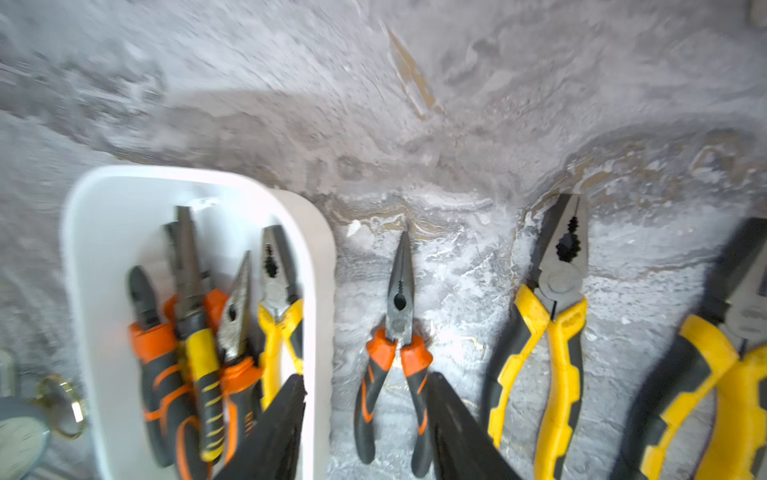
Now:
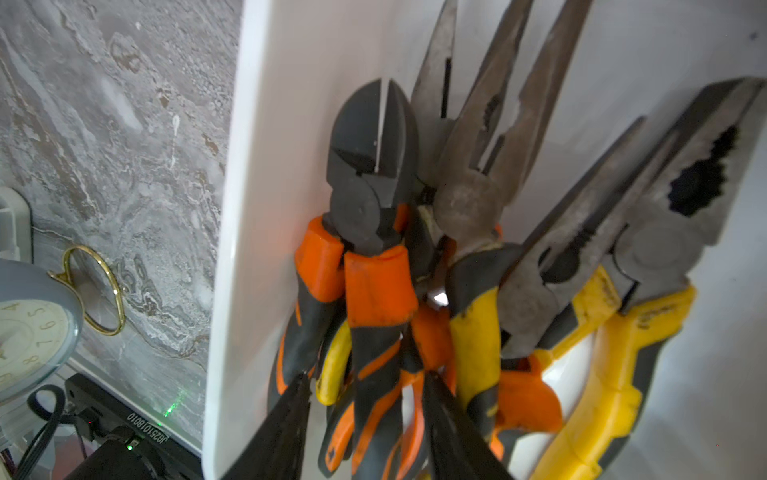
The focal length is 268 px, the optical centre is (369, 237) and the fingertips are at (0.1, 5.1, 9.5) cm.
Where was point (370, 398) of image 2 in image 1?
[160, 397]
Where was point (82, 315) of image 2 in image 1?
[52, 426]
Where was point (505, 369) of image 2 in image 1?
[231, 367]
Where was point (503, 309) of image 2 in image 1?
[220, 338]
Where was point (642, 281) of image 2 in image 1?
[277, 307]
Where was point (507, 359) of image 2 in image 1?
[229, 361]
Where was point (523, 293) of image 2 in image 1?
[225, 329]
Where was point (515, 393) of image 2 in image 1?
[229, 376]
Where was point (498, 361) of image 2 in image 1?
[215, 362]
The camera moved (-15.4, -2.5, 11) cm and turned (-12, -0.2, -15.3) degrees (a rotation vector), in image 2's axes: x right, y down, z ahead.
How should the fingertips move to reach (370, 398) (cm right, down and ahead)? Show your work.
Match in image 1: (160, 397)
Lens distortion: small
Corrected for the turn = (160, 397) rotated by (12, 0.2, 15.3) degrees = (152, 275)
Disparity in x = 152 - 370 = -218 px
Pixels from centre = 152 - 369 = -217 px
Depth = (focal length * move right - pixels from centre * move ahead) / disparity = (268 * (-15.4) - (-217) * 11) / (-218) = (-4127.2 - (-2387)) / (-218) = -1740.2 / (-218) = 8.0 cm
Right of the camera: about 0.0 cm
Down from the camera: about 4.5 cm
From the fingertips = (right, down, depth) - fingertips = (0.0, 4.5, 8.0) - (0.1, 5.1, 9.5) = (-0.1, -0.6, -1.5) cm
Between the fingers? maybe
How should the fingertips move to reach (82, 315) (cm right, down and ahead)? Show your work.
Match in image 1: (52, 426)
Lens distortion: small, but non-square pixels can throw off triangulation
Depth by eye: about 19.9 cm
Right of the camera: about -21.3 cm
Down from the camera: about 5.4 cm
From the fingertips = (right, down, depth) - fingertips = (-21.3, 5.4, 19.9) - (0.1, 5.1, 9.5) = (-21.4, 0.3, 10.4) cm
Between the fingers? no
